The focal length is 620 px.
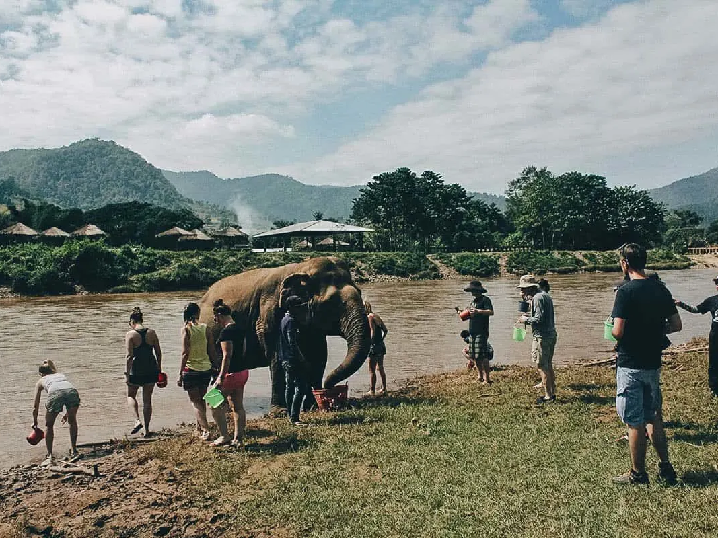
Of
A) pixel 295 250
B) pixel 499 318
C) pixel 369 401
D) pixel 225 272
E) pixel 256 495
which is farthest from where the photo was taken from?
pixel 295 250

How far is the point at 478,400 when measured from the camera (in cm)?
987

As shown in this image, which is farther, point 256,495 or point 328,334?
point 328,334

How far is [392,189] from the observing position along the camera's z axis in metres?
79.9

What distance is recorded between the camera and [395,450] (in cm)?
734

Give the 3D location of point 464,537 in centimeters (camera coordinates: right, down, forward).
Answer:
(85, 217, 499)

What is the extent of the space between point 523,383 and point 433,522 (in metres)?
6.17

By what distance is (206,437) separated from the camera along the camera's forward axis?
28.5ft

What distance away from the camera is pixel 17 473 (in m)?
8.18

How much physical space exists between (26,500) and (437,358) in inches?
459

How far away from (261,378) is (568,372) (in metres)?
7.00

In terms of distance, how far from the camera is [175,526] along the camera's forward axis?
233 inches

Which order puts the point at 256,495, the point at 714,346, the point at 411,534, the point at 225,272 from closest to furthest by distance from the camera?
the point at 411,534, the point at 256,495, the point at 714,346, the point at 225,272

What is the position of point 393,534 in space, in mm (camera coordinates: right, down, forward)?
(293, 2224, 5185)

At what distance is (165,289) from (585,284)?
34012 mm

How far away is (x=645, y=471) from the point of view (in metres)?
5.77

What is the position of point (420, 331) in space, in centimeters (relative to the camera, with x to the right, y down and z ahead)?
(230, 237, 2329)

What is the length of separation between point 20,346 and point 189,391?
16.2 m

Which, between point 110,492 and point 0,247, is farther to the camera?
point 0,247

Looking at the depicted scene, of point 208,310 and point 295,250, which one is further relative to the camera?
point 295,250

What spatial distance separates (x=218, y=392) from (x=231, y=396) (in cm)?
46

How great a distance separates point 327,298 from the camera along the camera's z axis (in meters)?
10.7

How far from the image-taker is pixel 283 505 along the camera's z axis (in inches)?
236
